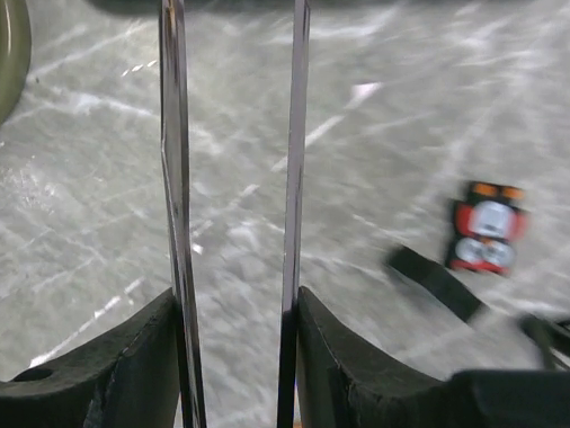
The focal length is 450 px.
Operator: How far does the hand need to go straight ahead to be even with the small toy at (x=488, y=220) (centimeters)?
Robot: 14.4 cm.
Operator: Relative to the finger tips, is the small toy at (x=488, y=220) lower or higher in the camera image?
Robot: Higher.
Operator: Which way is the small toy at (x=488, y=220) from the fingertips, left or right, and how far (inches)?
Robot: Right: 7.1 in.
